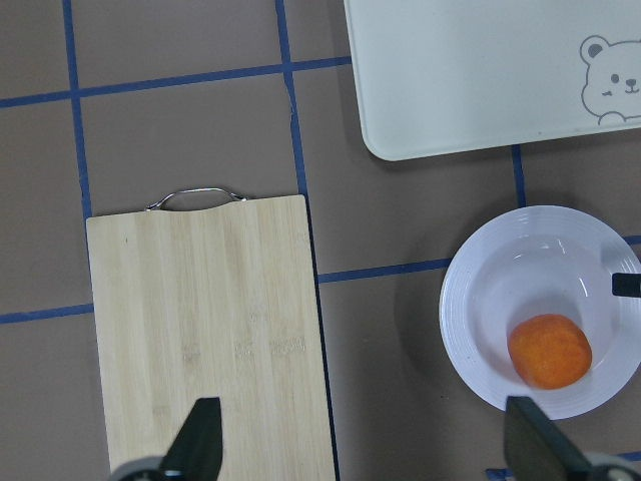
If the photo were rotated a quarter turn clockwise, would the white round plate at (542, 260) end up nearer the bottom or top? bottom
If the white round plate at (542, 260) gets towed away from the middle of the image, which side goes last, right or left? left
